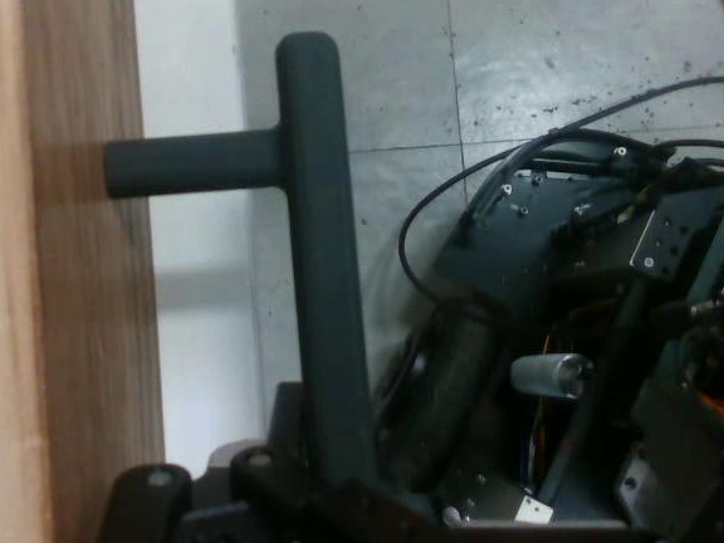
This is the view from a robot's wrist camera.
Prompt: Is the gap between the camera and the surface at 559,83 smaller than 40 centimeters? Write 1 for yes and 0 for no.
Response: 0

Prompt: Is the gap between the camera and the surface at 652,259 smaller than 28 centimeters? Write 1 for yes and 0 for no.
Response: 0

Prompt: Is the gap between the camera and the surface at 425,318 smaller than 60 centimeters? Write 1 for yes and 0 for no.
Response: 0

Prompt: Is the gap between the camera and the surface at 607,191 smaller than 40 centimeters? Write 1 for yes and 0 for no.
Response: 0

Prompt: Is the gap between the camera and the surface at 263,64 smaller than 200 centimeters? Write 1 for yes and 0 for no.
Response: 1

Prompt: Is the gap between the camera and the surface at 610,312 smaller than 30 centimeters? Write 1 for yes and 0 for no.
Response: 0

